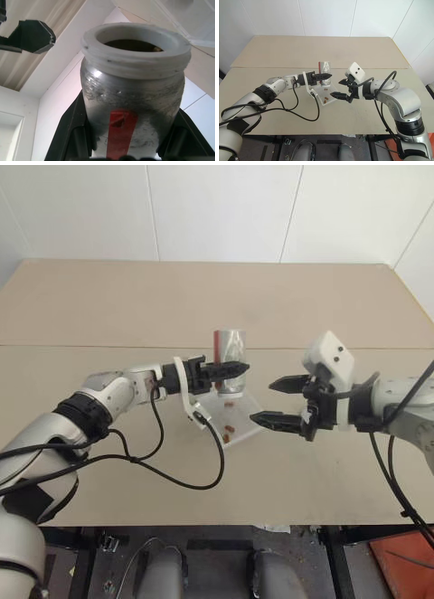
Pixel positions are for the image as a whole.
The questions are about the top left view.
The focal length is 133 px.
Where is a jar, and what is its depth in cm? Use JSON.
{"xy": [134, 101], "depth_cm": 5.3}
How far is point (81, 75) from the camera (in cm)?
5.9
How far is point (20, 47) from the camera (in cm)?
15.3
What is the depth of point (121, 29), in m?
0.061
